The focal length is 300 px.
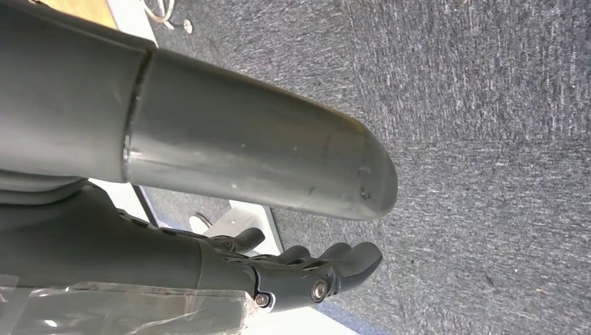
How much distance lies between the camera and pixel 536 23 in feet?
1.61

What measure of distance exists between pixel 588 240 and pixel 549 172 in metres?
0.15

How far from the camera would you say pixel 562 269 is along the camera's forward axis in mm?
626

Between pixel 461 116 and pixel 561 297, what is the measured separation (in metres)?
0.46

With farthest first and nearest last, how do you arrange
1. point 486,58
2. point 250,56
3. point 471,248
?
1. point 250,56
2. point 471,248
3. point 486,58

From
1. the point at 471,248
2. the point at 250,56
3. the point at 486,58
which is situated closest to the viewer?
the point at 486,58

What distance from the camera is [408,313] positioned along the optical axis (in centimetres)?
103.6

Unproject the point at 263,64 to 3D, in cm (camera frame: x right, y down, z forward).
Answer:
(-10.7, -36.4, 102.0)

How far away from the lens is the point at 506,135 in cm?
59.2

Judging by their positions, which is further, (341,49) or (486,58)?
(341,49)

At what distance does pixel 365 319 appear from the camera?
1237 mm

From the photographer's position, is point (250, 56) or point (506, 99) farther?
point (250, 56)

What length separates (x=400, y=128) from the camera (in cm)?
75.5

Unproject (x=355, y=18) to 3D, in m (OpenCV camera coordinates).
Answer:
(0.146, -0.365, 0.713)

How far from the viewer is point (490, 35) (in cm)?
53.9

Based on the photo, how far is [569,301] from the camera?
0.64m

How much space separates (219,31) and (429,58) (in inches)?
31.16

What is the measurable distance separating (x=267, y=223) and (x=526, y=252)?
99.9 centimetres

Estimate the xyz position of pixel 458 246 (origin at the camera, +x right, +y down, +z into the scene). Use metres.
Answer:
(0.431, 0.196, 0.784)

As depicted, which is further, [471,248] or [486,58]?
[471,248]

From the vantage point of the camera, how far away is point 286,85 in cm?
98.4

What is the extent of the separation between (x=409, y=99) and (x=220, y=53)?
30.62 inches

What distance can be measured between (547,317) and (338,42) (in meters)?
0.83
